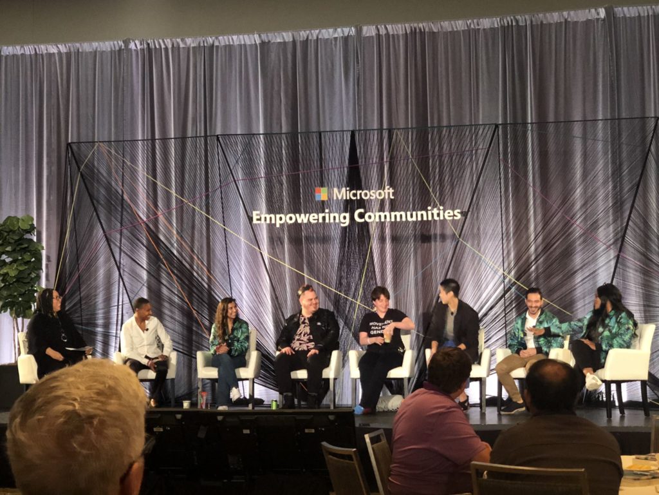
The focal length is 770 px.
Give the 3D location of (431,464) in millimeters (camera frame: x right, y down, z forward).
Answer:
(348, 739, 2627)

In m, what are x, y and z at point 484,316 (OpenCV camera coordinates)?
(1.37, 0.60, 6.78)

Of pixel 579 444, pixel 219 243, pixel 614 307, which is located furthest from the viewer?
pixel 219 243

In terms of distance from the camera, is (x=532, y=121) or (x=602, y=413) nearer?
(x=602, y=413)

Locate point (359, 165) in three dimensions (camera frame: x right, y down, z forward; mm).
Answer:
(265, -727, 6824)

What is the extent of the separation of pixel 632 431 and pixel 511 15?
14.7 ft

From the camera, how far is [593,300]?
6816 millimetres

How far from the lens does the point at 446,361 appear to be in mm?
2744

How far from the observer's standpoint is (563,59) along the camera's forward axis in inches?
301

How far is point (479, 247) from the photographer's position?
6.71 m

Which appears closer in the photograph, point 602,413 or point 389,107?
point 602,413

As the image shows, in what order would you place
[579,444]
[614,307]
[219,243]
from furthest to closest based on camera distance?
[219,243], [614,307], [579,444]

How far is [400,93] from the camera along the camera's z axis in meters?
7.78

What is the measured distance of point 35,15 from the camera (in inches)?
338

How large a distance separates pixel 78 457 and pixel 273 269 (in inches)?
240

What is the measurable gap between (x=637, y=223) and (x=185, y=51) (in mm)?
4862

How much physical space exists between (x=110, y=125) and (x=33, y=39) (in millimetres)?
1363

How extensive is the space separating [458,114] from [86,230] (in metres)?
3.78

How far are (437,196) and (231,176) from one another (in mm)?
1901

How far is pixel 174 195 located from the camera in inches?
284

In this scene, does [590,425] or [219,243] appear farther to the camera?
[219,243]

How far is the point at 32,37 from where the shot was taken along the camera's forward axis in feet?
28.0

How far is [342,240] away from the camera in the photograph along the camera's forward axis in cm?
678
